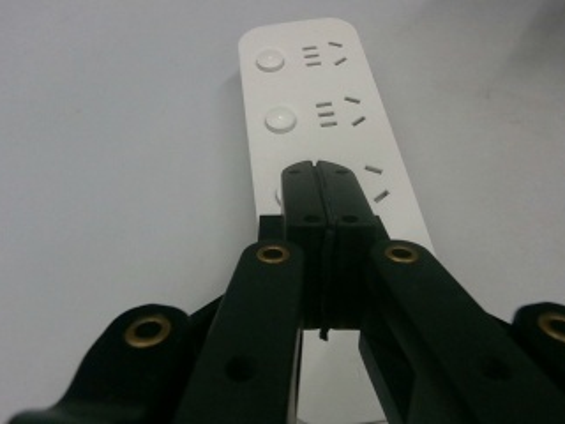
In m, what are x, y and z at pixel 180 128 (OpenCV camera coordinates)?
(-0.060, -0.050, 0.227)

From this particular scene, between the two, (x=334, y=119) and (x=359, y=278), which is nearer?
(x=359, y=278)

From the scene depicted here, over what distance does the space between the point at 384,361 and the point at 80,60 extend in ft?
0.927

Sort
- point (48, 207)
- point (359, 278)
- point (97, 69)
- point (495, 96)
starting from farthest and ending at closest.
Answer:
point (97, 69) → point (495, 96) → point (48, 207) → point (359, 278)

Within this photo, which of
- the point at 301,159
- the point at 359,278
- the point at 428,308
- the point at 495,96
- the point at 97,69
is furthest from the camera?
the point at 97,69

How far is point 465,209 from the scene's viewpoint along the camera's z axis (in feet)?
0.618

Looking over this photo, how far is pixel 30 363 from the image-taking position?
0.164 m

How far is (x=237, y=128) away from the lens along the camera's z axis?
224 mm

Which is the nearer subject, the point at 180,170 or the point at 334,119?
the point at 334,119

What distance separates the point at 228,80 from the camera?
245 mm

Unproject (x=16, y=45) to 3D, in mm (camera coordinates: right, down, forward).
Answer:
(-194, -122, 279)

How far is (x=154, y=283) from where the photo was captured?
0.588 ft

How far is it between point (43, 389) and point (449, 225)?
194mm

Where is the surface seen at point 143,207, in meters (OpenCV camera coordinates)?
(-0.072, -0.002, 0.201)

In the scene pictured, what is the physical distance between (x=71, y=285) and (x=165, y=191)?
0.208 feet

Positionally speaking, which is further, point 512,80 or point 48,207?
point 512,80

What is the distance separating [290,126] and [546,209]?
0.132m

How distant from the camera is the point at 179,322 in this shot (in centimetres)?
6.3

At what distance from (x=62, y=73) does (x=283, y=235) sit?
0.247 m

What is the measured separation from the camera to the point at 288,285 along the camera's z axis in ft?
0.226

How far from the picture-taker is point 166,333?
61 millimetres

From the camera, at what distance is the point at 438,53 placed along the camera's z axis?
0.246m

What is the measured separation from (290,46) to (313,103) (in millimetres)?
44
